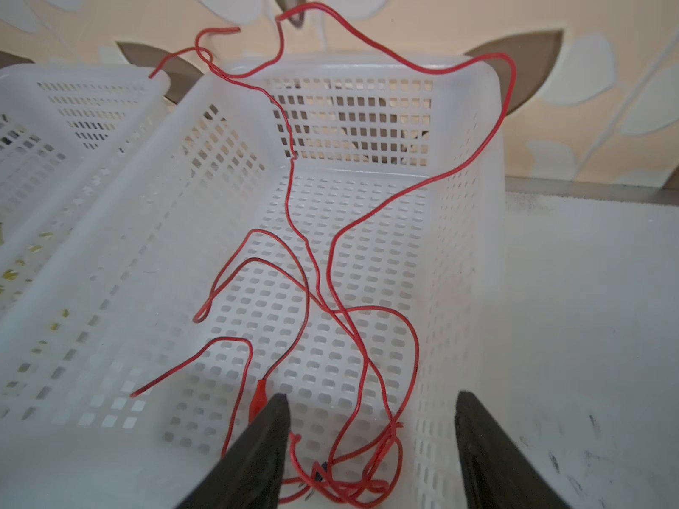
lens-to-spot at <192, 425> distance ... 233 millimetres
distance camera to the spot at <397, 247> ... 263 millimetres
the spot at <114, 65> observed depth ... 333 millimetres
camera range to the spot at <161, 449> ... 230 millimetres
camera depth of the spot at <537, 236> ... 244 millimetres
